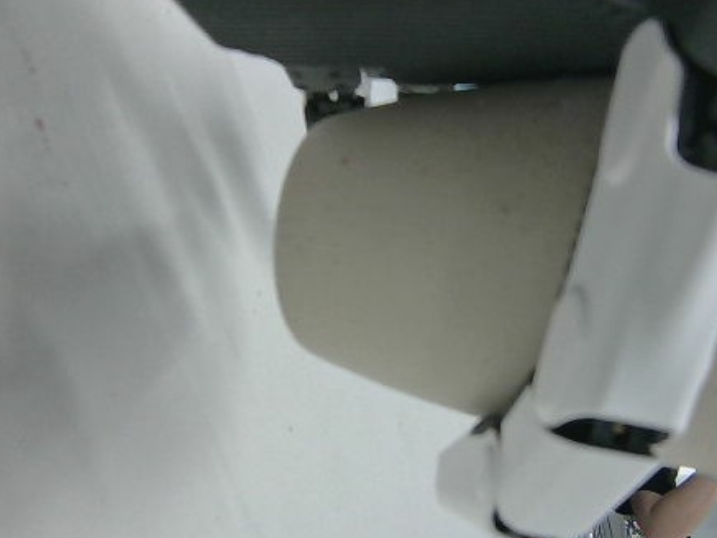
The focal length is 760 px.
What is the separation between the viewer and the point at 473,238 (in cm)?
13.9

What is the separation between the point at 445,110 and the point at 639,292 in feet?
0.179

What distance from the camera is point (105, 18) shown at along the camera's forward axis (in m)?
0.232

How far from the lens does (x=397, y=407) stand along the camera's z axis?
0.411 meters

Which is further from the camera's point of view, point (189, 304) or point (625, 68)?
point (189, 304)

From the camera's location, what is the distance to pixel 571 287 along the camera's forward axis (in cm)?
12.7

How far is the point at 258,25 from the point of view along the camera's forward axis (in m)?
0.143

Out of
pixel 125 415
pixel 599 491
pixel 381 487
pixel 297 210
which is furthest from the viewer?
pixel 381 487

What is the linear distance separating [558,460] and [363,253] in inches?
2.10

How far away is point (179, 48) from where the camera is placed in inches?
10.57

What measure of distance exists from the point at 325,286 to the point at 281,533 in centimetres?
14.3

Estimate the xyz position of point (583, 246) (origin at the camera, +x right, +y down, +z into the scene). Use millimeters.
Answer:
(38, -4, 126)

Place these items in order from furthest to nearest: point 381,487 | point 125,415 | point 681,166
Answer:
point 381,487 → point 125,415 → point 681,166

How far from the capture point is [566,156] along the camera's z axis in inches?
5.26

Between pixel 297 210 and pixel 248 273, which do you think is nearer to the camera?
pixel 297 210

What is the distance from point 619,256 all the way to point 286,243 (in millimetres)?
69

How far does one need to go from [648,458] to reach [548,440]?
1.8cm

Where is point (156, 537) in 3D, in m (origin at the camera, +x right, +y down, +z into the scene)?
(-0.053, 0.071, 0.205)

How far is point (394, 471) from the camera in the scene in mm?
385

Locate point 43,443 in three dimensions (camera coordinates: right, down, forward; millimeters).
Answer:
(-70, 39, 176)

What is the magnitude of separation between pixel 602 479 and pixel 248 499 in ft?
0.481

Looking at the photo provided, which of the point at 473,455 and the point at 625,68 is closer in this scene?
the point at 625,68

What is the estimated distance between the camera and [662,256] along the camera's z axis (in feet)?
0.378
